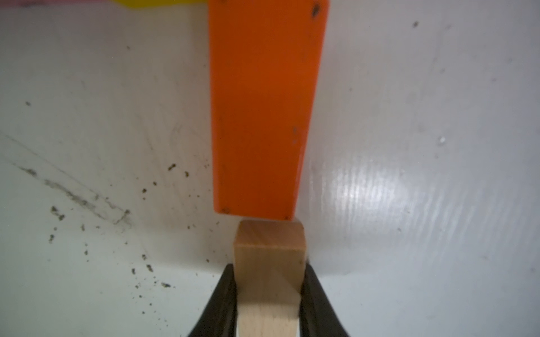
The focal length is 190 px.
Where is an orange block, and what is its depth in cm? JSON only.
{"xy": [267, 36], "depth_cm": 4.6}
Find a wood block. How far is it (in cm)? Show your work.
Position in the image: (269, 242)
Edge pixels: (235, 278), (303, 278)
Apparent size = 303 − 235 = 68 px
True size ≈ 2.7 cm
Depth = focal length × true size / apparent size = 190 × 2.7 / 68 = 7.5 cm
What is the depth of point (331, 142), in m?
0.070
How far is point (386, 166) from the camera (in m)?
0.072
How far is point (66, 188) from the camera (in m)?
0.085
